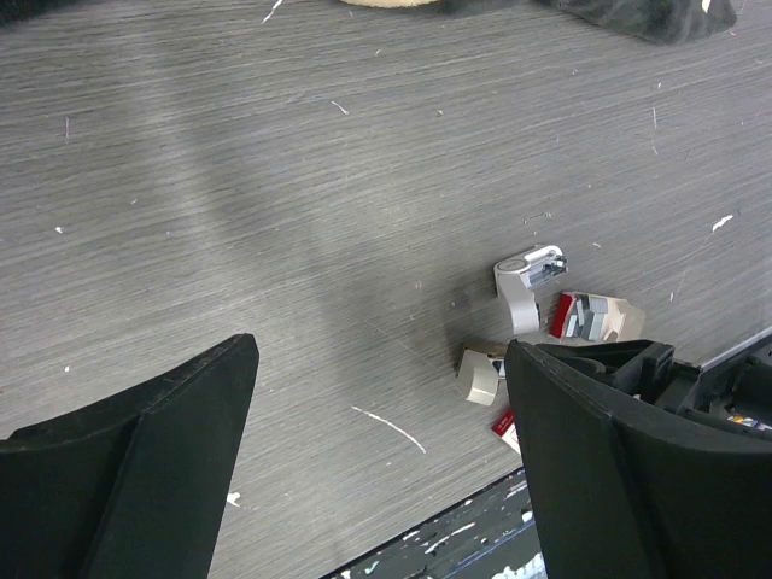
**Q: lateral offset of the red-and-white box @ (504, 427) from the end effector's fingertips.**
Right 9.8cm

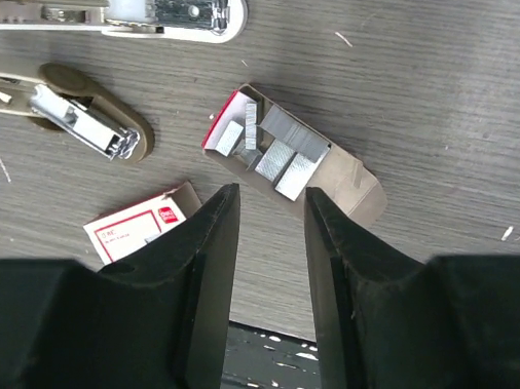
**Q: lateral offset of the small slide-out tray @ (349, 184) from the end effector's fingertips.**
Right 3.8cm

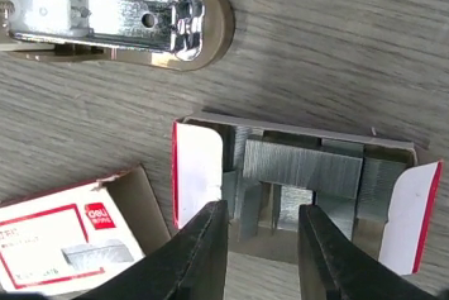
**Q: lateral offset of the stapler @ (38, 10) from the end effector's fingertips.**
Left 6.3cm

